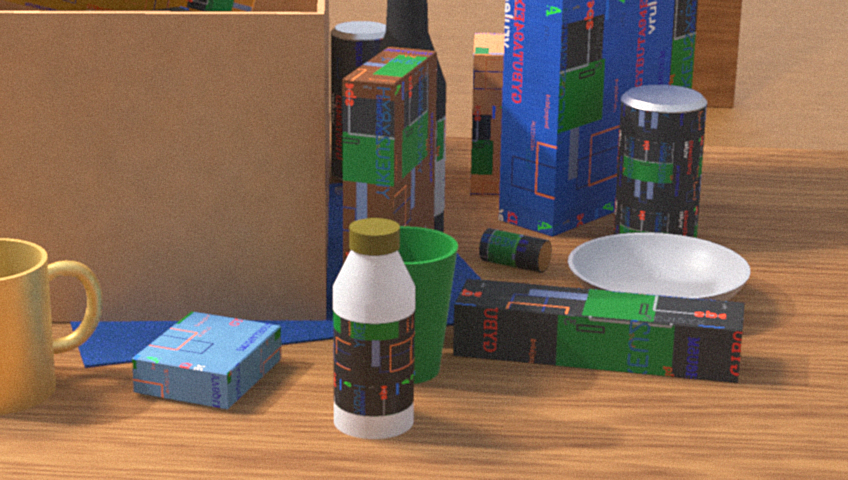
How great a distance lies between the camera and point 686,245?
130.2 cm

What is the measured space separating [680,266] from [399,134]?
0.919 feet

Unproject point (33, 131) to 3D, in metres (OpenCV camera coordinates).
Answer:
(-0.262, -0.073, 1.156)

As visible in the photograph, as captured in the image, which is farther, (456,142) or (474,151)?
(456,142)

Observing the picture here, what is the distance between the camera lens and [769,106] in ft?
13.58

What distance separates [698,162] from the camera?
1.33 m

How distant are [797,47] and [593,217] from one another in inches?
134.69

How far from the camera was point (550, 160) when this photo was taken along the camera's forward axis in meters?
1.36

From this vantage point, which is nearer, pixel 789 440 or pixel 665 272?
pixel 789 440

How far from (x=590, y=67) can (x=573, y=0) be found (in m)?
0.06

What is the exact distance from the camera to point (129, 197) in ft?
3.86

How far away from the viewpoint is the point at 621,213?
1.35 meters

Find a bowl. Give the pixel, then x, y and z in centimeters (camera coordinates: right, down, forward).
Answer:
[659, 266], at (17.8, 2.0, 130.0)

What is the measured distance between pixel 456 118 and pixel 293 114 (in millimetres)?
2858

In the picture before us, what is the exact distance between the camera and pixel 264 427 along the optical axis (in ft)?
3.48

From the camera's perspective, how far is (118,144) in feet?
3.81

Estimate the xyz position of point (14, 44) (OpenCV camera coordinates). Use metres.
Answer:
(-0.270, -0.129, 1.135)

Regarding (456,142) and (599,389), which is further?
(456,142)
